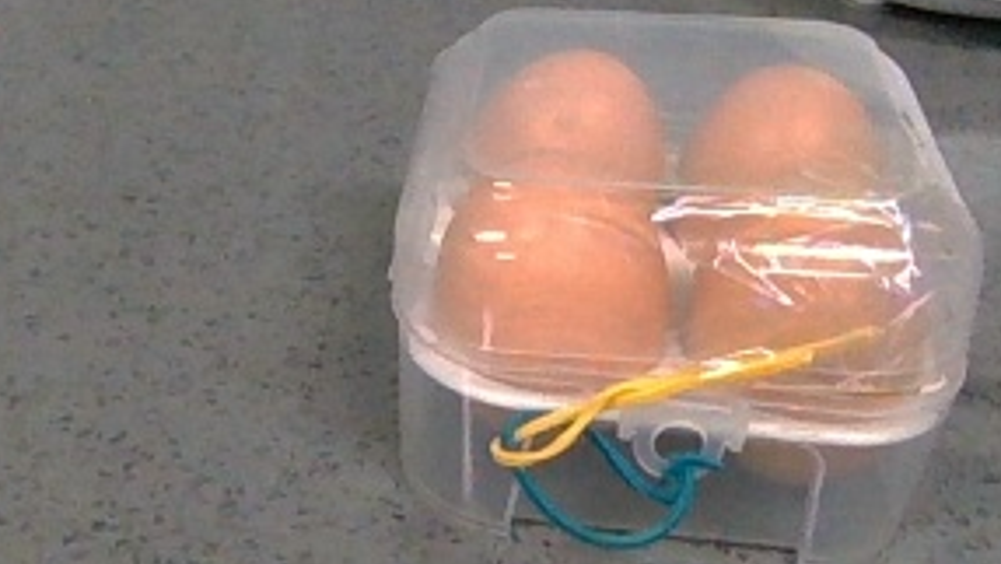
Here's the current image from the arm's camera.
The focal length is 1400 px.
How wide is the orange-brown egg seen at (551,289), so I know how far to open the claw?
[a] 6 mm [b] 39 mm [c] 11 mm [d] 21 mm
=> [b] 39 mm
